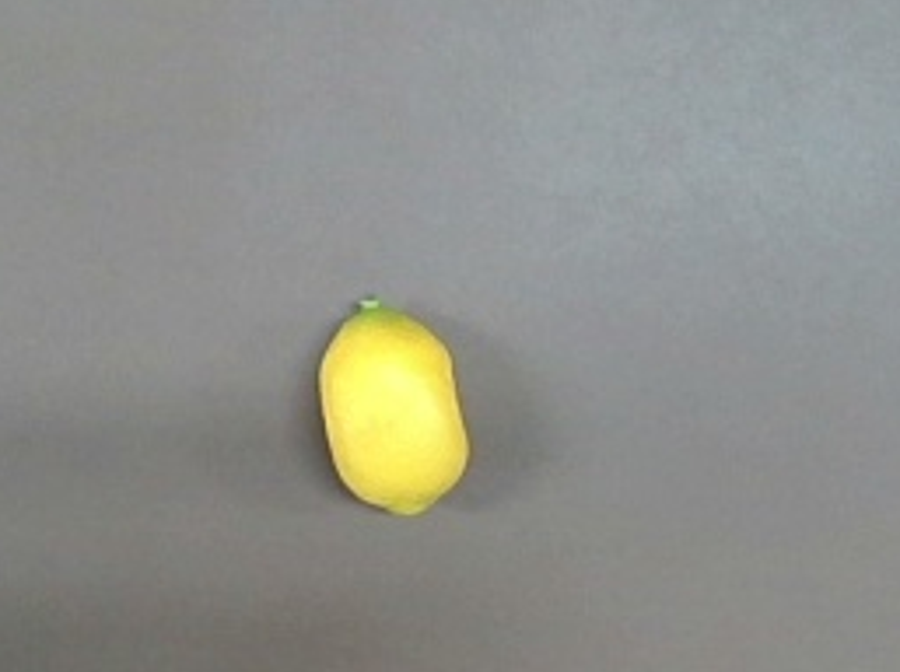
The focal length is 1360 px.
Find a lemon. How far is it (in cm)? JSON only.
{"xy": [390, 411], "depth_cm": 55.8}
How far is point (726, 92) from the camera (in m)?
0.588
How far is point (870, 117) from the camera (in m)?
0.589
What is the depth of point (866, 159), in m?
0.592
